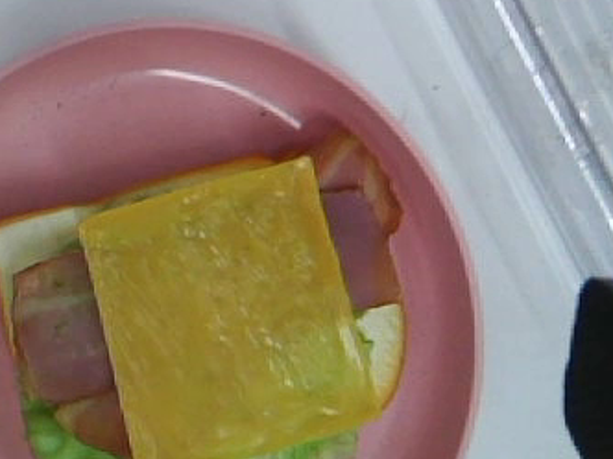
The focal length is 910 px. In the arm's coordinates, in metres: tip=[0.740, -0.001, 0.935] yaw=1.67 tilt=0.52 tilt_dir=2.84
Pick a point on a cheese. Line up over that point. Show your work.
Cheese: at (239, 356)
Spot straight below the gripper: (69, 267)
Error right in the image ≈ 0.056 m
Error up in the image ≈ -0.029 m
Image right, in the arm's axes = (cos(yaw), sin(yaw)) = (cos(1.67), sin(1.67)) = (-0.099, 0.995)
Image up, in the arm's axes = (-sin(yaw), cos(yaw)) = (-0.995, -0.099)
Move = error right * image right + error up * image up = 0.056 * (-0.099, 0.995) + (-0.029) * (-0.995, -0.099) = (0.023, 0.059) m
Goal = tip + move = (0.740, -0.001) + (0.023, 0.059) = (0.763, 0.058) m
Length of the move = sqrt(0.023^2 + 0.059^2) = 0.063 m
Already lined up (within 0.02 m)? 0.063 >= 0.02, so no
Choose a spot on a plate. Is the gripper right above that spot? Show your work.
Plate: at (117, 107)
Spot straight below the gripper: (69, 267)
Error right in the image ≈ 0.017 m
Error up in the image ≈ 0.055 m
Image right, in the arm's axes = (cos(yaw), sin(yaw)) = (cos(1.67), sin(1.67)) = (-0.099, 0.995)
Image up, in the arm's axes = (-sin(yaw), cos(yaw)) = (-0.995, -0.099)
Move = error right * image right + error up * image up = 0.017 * (-0.099, 0.995) + 0.055 * (-0.995, -0.099) = (-0.056, 0.011) m
Goal = tip + move = (0.740, -0.001) + (-0.056, 0.011) = (0.684, 0.010) m
Length of the move = sqrt((-0.056)^2 + 0.011^2) = 0.057 m
Lined up (within 0.02 m)? 0.057 >= 0.02, so no
